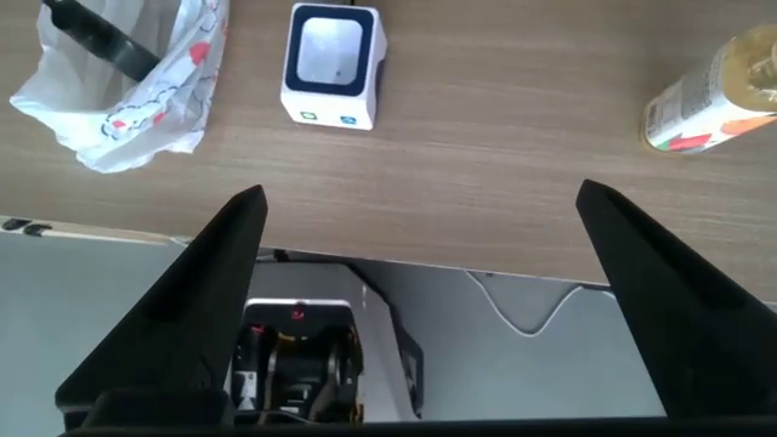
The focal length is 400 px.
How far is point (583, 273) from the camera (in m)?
0.42
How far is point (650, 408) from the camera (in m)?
1.09
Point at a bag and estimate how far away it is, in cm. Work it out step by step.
Pixel: (117, 119)
Opposite edges: (22, 86), (214, 86)
Size in pixels = 214 - 22 = 192 px
True size ≈ 20.7 cm
Distance = focal length * true size / size in pixels = 400 * 20.7 / 192 = 43.1 cm
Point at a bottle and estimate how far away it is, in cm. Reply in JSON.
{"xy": [719, 103], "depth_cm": 31.3}
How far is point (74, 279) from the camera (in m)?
1.29
